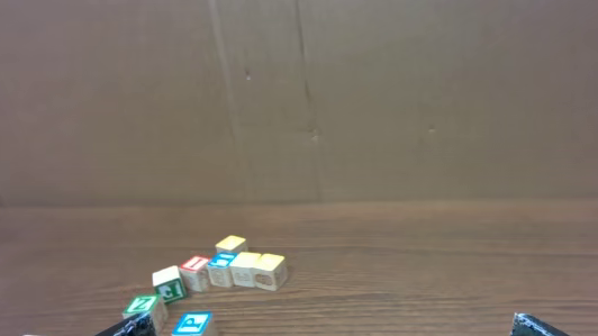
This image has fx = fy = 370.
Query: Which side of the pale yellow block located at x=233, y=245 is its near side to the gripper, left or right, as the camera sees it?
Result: Right.
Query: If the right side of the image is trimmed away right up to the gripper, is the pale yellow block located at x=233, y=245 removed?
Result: No.
